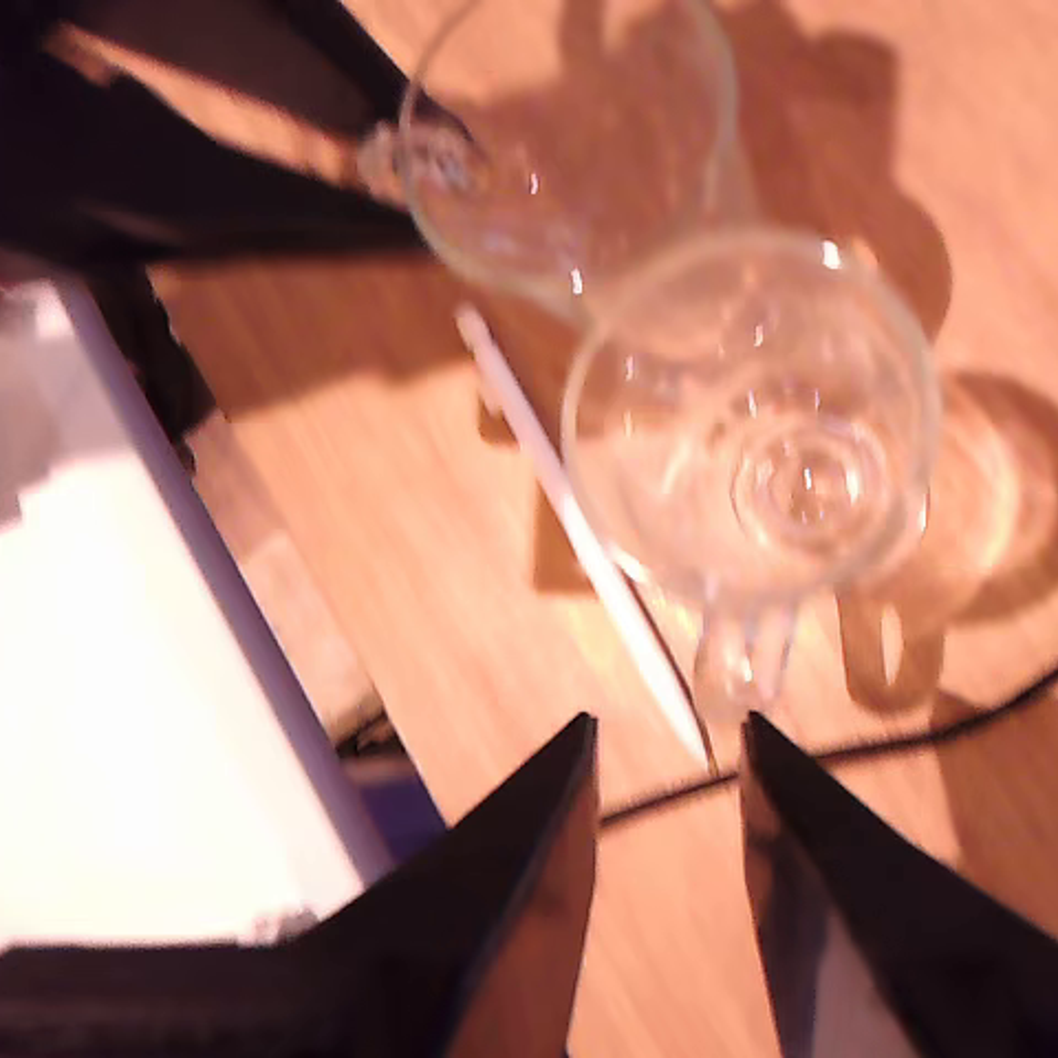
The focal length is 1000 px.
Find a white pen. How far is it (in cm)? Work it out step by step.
Position in the image: (503, 395)
Edge pixels: (456, 310), (709, 765)
Size in pixels = √((709 − 456)² + (765 − 310)²) = 521 px
Real size ≈ 15.2 cm
Distance = focal length × real size ÷ size in pixels = 1000 × 15.2 ÷ 521 = 29.2 cm
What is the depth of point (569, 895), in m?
0.107
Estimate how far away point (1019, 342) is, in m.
0.260
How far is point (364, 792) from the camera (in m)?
0.311
